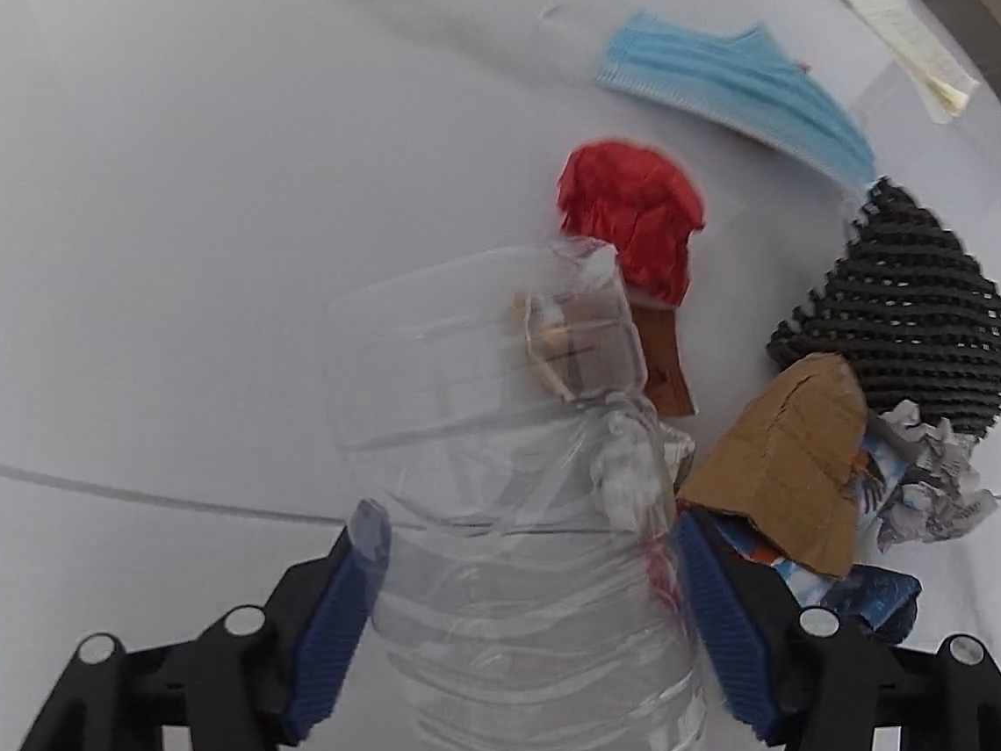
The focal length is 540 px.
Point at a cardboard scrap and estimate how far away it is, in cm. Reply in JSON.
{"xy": [785, 465], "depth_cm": 13.9}
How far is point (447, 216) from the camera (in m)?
0.201
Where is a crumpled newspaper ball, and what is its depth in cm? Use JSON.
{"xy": [934, 491], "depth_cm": 16.9}
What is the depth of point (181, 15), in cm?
20.3
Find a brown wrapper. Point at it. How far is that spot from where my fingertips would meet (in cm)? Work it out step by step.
Where the fingertips would meet: pixel (527, 527), depth ≈ 13.1 cm
Brown wrapper: pixel (662, 359), depth ≈ 19.4 cm
Ahead = object depth - fingertip depth = 19.4 - 13.1 = 6.3 cm
Right of the fingertips ≈ 4.9 cm
Down from the fingertips ≈ -4.5 cm
Total distance = √(ahead² + right² + down²) = √(6.3² + 4.9² + (-4.5)²) = 9.2 cm
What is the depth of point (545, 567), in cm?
10.4
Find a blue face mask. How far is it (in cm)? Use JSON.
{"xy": [723, 78], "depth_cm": 23.7}
